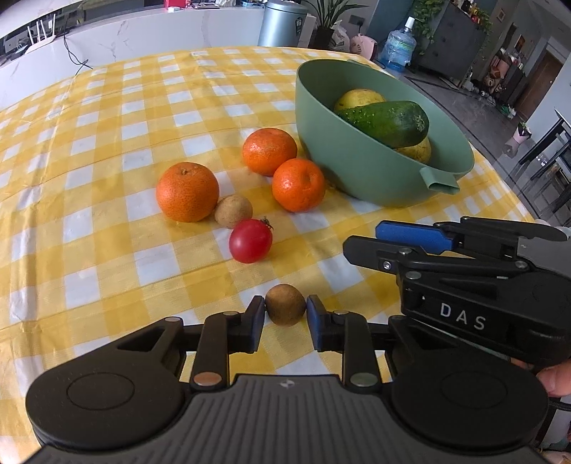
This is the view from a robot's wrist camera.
Query: Estimate the camera-relative 3D coordinates of the cucumber. Units: mm. Axes: x right, y up, z backward.
Result: 68, 69, -141
